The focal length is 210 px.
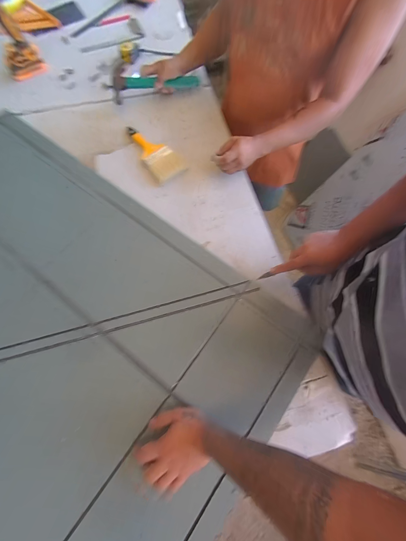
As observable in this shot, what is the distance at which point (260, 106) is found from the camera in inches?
26.75

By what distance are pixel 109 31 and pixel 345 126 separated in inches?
44.51

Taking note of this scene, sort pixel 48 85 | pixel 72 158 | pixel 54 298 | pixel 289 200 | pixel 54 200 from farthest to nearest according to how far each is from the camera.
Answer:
pixel 289 200
pixel 48 85
pixel 72 158
pixel 54 200
pixel 54 298

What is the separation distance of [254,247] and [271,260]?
0.06m

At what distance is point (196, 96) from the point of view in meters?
0.70

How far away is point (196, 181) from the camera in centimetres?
61.9

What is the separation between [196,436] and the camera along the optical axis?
15.99 inches

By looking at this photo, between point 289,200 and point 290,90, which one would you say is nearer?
point 290,90

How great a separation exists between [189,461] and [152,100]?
38.77 inches

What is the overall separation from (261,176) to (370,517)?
3.215 feet

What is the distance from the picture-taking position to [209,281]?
0.53 meters

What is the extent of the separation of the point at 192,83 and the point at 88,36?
1.666 feet

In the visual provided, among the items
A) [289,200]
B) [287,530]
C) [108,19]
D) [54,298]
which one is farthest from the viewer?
[289,200]

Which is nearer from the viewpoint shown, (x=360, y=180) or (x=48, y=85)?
(x=48, y=85)

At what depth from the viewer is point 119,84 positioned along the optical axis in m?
0.68

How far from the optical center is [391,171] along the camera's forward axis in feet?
2.97

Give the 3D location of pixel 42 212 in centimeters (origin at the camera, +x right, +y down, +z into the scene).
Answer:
(-42.8, -15.3, 56.1)

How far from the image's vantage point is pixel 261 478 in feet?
0.91

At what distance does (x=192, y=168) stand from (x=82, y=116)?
401mm

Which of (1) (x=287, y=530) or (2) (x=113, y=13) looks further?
(2) (x=113, y=13)

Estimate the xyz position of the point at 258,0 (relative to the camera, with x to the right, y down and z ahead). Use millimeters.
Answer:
(121, -589, 460)

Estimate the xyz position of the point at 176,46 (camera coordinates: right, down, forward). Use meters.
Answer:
(-0.106, -0.905, 0.851)

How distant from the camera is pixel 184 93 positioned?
0.71 meters
